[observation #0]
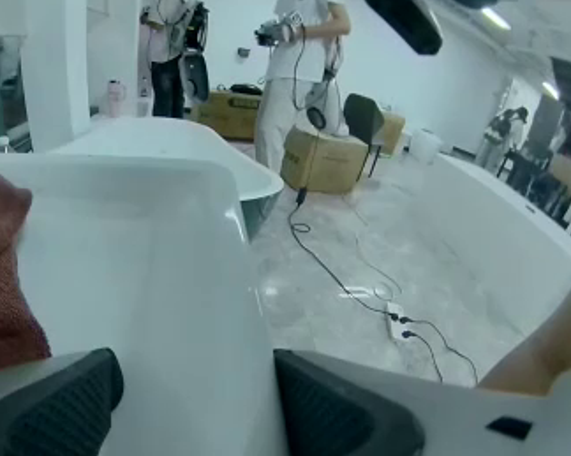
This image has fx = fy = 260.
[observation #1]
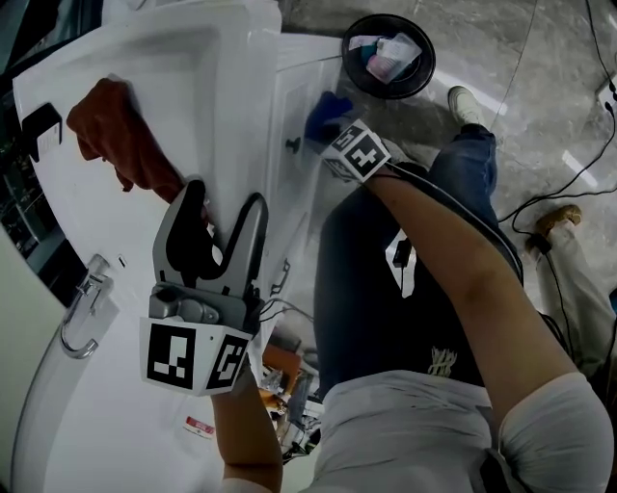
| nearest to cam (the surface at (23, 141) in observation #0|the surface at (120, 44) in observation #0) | The surface at (23, 141) in observation #0. |
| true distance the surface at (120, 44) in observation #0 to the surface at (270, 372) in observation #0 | 2.02 m. |
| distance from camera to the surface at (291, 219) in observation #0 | 1.80 m. |
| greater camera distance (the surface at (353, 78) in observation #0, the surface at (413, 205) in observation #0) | The surface at (353, 78) in observation #0. |
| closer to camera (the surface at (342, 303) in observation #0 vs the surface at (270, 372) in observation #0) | The surface at (270, 372) in observation #0. |
